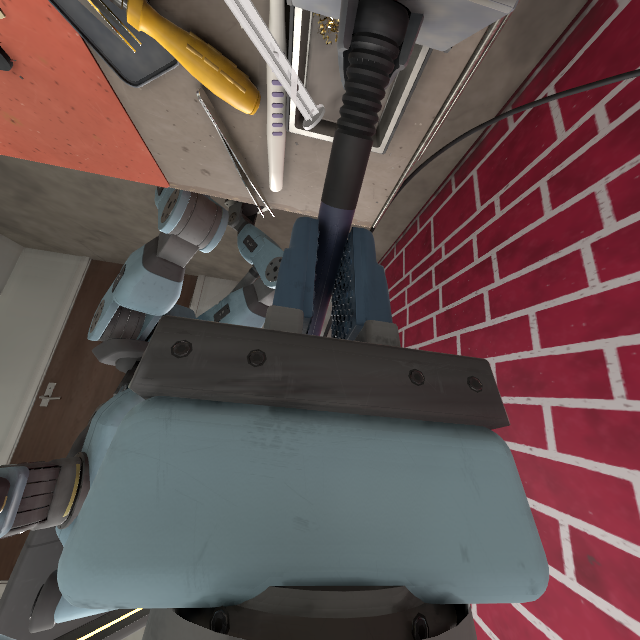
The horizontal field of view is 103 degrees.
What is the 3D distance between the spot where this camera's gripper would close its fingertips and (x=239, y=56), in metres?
0.12

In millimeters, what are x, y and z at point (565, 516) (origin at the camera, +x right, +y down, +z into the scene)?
(419, 336, 431)

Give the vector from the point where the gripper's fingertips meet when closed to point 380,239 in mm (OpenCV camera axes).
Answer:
(322, -399, 1230)

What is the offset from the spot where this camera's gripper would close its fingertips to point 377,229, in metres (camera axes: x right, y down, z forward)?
(0.288, -0.426, 1.154)

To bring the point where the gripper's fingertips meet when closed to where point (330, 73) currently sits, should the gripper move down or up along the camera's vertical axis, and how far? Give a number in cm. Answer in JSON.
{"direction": "up", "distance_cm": 9.4}

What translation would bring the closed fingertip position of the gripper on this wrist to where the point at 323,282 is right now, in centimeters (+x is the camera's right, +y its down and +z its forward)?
(-0.2, 1.4, 0.1)

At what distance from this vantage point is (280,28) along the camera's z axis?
11.6 cm

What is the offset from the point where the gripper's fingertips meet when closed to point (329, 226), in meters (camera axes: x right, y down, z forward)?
(0.001, -0.008, -0.017)

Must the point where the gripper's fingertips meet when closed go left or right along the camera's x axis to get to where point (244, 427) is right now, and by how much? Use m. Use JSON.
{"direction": "left", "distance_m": 0.019}

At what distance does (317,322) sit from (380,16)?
116 millimetres

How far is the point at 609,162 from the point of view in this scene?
442mm

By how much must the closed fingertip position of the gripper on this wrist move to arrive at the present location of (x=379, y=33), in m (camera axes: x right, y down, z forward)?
(0.014, -0.052, -0.052)

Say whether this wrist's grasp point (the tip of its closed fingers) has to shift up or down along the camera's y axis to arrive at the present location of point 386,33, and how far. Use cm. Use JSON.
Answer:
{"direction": "up", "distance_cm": 5.2}

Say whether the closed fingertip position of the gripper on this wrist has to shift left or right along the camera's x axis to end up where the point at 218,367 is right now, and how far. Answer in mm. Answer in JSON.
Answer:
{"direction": "left", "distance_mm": 28}

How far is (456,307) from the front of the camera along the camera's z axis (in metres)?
0.79

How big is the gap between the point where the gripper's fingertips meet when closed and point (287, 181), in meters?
0.13

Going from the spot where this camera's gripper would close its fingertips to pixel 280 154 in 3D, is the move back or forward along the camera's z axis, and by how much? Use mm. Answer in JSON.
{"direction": "forward", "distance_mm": 55}

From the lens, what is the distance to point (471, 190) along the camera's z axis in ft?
2.61
